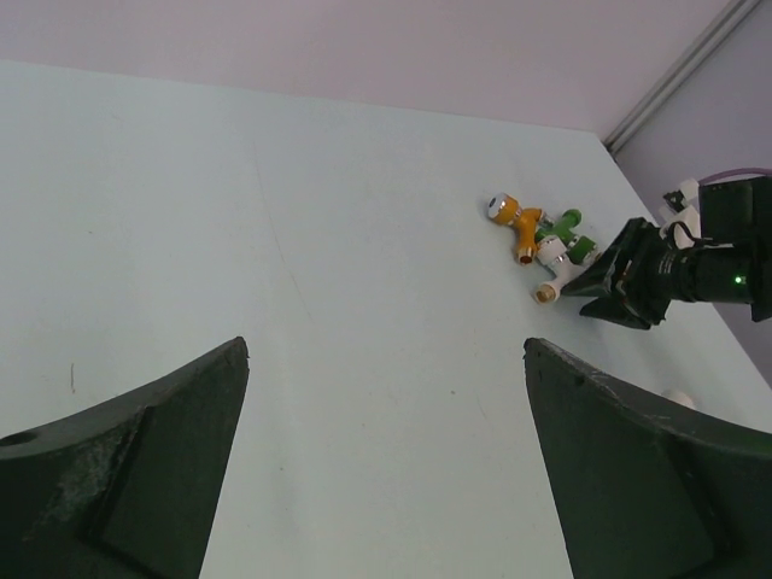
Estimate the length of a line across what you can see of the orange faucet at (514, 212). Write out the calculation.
Actual size ≈ 8.4 cm
Edge pixels: (502, 193), (536, 246)
Size in pixels = sqrt((536 - 502)^2 + (246 - 193)^2) = 63 px
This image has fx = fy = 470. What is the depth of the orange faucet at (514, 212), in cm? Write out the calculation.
Distance from the camera = focal length * actual size / size in pixels = 470 * 8.4 / 63 = 62.7 cm
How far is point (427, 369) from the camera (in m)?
0.490
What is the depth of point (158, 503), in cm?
9.3
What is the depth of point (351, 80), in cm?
65.2
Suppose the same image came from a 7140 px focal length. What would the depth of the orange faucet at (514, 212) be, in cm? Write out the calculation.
Distance from the camera = focal length * actual size / size in pixels = 7140 * 8.4 / 63 = 952.0 cm
